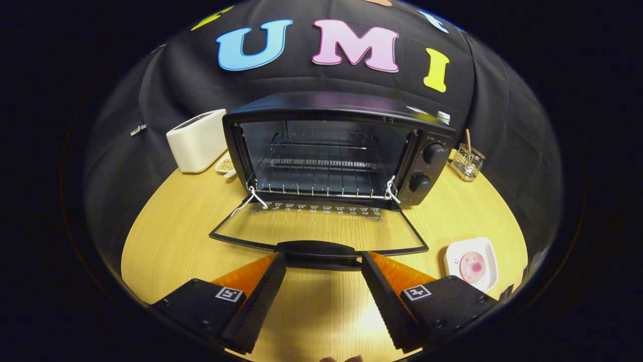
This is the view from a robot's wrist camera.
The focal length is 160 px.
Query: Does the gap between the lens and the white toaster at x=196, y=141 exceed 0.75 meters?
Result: no
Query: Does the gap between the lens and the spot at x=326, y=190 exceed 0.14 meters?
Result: yes
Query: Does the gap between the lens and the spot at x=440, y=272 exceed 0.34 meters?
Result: no
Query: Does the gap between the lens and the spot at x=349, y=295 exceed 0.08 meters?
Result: yes
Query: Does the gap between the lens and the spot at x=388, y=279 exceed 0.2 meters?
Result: no
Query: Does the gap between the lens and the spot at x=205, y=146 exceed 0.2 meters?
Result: yes
